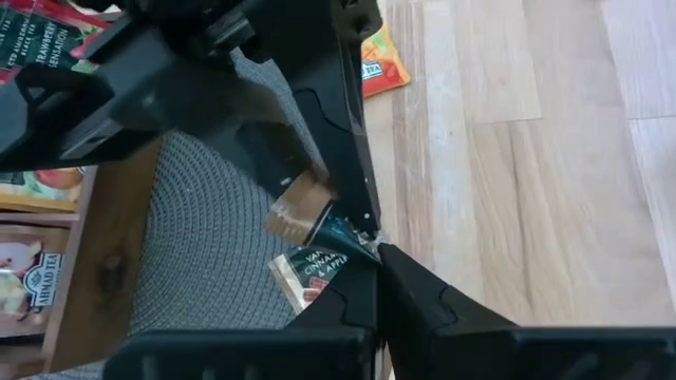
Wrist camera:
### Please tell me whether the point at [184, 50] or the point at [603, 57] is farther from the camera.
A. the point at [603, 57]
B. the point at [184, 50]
A

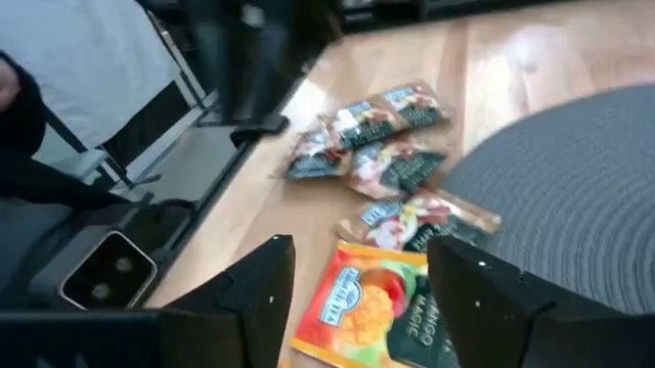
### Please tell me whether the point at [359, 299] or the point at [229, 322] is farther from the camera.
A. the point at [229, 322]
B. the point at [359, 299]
B

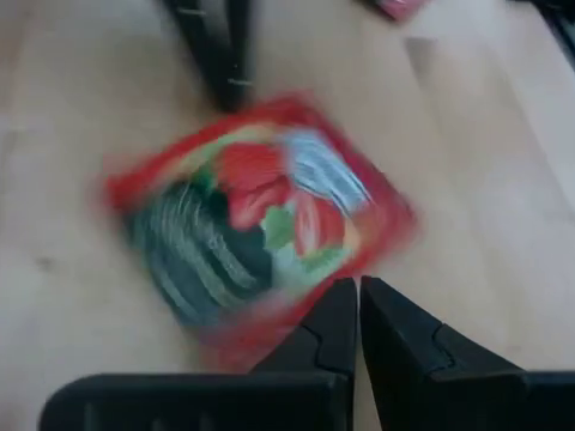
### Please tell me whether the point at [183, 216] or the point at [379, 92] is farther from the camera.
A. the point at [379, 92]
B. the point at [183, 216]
A

